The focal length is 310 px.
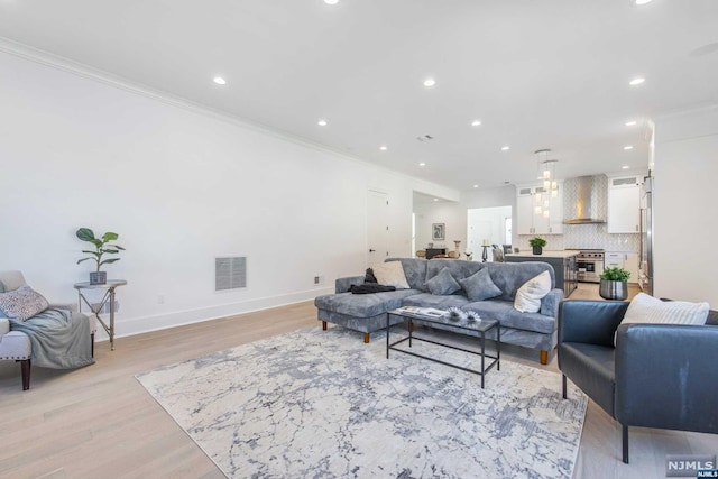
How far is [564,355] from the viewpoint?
2.18 meters

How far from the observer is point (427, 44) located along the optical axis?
287cm

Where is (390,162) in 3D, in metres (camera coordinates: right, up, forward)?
(0.75, 1.81, 7.21)

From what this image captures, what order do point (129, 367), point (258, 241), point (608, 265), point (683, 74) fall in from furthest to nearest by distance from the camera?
point (608, 265) > point (258, 241) > point (683, 74) > point (129, 367)

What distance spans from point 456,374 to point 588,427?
971 mm

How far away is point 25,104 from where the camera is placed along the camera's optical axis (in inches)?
123

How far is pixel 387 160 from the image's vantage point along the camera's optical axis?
7.12 meters

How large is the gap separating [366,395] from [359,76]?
322cm

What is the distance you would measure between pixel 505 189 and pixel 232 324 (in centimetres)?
939

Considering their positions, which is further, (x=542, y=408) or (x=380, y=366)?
(x=380, y=366)

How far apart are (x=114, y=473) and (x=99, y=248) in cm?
257

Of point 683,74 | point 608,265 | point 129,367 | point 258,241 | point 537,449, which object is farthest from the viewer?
point 608,265

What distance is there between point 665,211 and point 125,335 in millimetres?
7418

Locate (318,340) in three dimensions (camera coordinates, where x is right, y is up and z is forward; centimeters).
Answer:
(-48, -118, 361)

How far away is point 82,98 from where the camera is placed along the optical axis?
3.42 meters

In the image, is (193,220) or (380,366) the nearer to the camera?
(380,366)

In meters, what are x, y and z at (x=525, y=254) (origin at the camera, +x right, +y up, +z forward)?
(3.69, -0.32, 6.82)

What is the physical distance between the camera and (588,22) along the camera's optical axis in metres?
2.56

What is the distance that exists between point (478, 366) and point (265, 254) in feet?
12.0

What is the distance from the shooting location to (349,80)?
355 cm

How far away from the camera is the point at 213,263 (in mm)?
4531

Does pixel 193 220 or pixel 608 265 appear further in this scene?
pixel 608 265

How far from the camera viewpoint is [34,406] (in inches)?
85.7
